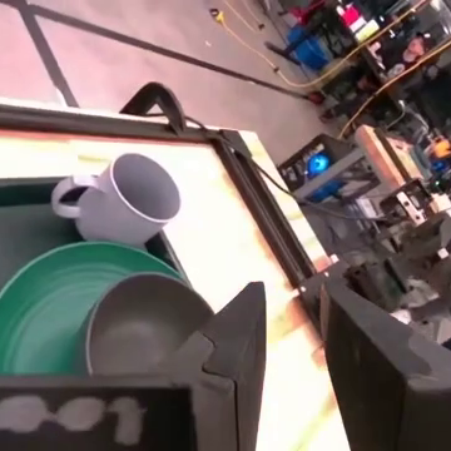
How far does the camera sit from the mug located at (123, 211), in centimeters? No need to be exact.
Approx. 40 cm.
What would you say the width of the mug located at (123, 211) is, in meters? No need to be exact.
Approx. 0.12 m.
